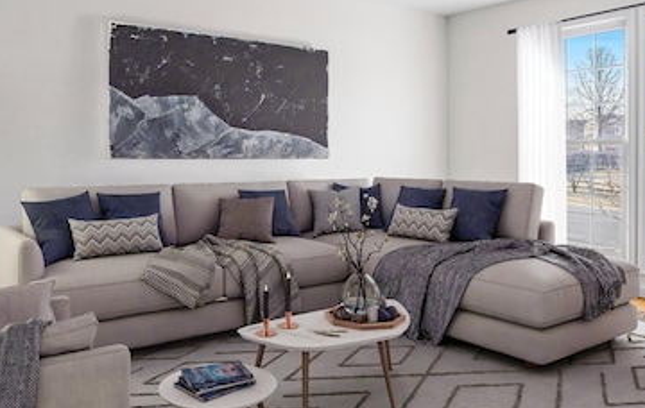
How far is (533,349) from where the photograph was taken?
3164 mm

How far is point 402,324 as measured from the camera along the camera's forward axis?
2.76 metres

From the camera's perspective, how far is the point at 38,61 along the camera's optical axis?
13.9ft

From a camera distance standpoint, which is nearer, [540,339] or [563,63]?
[540,339]

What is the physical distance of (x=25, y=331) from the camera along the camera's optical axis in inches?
70.3

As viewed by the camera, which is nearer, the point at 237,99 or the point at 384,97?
the point at 237,99

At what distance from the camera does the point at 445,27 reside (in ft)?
21.7

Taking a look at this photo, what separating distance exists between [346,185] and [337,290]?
123 centimetres

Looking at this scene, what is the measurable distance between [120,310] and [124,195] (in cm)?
98

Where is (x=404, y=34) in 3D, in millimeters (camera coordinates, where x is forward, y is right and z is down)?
(6262, 829, -1720)

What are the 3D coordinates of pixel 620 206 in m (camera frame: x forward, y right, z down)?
(5.27, 2.56, 0.02)

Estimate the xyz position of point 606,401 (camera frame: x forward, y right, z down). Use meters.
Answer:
(2.82, 1.30, 0.91)

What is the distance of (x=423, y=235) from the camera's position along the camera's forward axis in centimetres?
454

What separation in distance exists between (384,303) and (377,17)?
387 cm

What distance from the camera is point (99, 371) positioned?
5.91ft

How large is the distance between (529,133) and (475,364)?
3.10m

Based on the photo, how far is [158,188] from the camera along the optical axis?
4373 mm

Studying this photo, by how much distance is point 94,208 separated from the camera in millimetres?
4080

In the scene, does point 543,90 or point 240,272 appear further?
point 543,90

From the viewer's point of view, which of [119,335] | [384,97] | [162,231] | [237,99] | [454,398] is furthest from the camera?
[384,97]

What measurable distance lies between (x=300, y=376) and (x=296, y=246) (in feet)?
3.98

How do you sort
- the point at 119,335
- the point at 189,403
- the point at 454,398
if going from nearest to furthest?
the point at 189,403, the point at 454,398, the point at 119,335

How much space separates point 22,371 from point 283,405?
138cm
